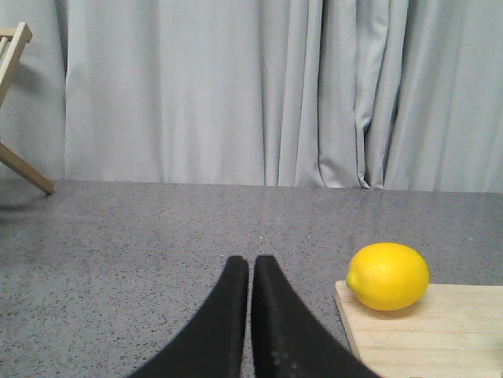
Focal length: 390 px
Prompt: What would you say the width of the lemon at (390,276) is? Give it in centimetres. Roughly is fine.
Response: That'd be about 8 cm.

